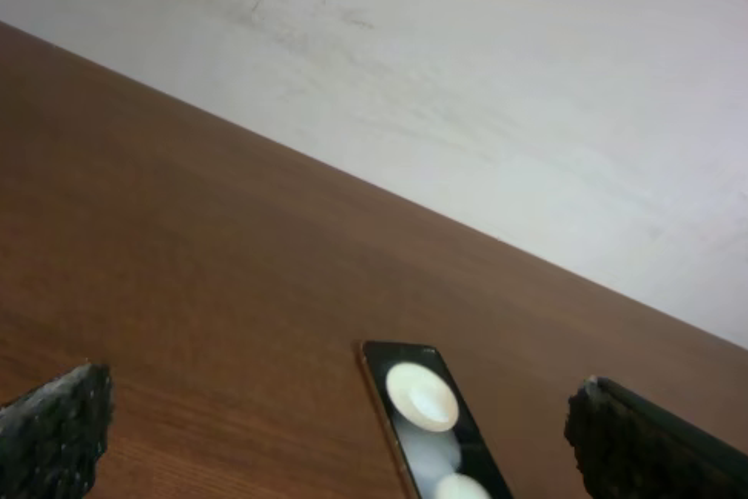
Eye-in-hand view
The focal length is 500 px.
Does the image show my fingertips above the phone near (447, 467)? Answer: yes
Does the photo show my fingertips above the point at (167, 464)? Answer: yes
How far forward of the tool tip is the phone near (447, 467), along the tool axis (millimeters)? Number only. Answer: 139
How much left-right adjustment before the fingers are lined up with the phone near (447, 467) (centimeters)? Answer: right: 6.0
